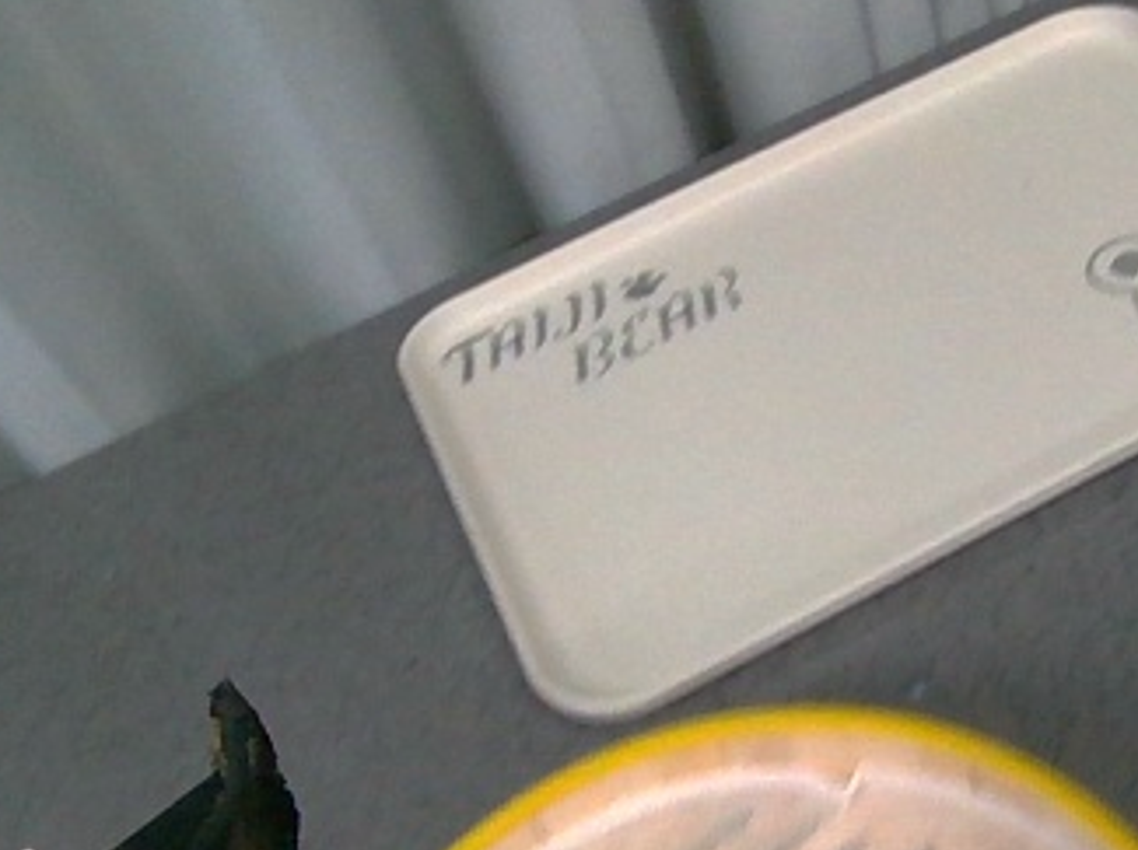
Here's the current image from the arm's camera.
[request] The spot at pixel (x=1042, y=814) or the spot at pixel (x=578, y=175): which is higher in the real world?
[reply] the spot at pixel (x=1042, y=814)
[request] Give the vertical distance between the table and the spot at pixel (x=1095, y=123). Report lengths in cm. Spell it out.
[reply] zero centimetres
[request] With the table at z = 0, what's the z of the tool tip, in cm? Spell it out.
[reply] twenty-five centimetres
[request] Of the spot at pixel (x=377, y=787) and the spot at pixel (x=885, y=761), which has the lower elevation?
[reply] the spot at pixel (x=377, y=787)
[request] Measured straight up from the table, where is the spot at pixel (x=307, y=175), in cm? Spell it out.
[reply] eight centimetres
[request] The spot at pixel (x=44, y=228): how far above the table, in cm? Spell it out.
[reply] ten centimetres
